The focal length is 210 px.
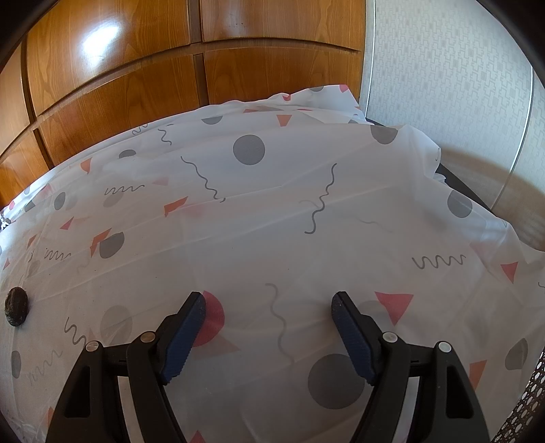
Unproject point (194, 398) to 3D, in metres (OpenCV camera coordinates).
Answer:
(-0.037, 0.082, 0.078)

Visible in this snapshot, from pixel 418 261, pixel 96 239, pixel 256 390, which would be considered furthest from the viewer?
pixel 96 239

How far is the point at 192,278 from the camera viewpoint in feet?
0.42

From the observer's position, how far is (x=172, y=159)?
0.20 meters

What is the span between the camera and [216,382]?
8.6 cm

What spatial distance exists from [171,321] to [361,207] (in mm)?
165

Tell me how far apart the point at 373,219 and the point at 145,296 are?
0.18 meters

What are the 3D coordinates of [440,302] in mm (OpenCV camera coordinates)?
(122, 46, 105)

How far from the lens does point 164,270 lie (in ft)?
0.43

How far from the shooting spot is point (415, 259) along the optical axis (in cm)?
13.2

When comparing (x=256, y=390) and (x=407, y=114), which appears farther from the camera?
(x=407, y=114)

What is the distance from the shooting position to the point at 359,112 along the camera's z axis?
12.36 inches

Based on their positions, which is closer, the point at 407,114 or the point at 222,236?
the point at 222,236

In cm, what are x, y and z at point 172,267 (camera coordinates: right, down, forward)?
(-6.6, 2.1, 13.4)

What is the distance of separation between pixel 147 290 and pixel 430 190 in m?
0.26

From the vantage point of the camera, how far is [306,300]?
4.62 inches

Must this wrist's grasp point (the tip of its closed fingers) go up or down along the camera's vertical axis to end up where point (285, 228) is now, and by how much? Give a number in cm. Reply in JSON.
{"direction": "up", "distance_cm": 4.3}

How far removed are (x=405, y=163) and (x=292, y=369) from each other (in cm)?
20.4

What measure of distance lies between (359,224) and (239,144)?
132 mm

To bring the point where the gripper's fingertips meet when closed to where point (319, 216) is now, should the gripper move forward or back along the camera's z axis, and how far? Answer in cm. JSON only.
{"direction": "forward", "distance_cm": 3.3}

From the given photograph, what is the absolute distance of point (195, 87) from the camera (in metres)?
0.30

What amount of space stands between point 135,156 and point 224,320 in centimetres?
25.1

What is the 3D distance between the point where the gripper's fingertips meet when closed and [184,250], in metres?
0.07

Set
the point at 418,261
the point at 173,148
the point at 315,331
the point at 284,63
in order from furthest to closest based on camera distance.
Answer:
the point at 284,63, the point at 173,148, the point at 418,261, the point at 315,331

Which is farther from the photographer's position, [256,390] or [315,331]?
[315,331]

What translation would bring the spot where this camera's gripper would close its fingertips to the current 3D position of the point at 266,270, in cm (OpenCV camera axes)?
(-0.2, -1.5, 0.3)

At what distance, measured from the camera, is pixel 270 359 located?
0.10m
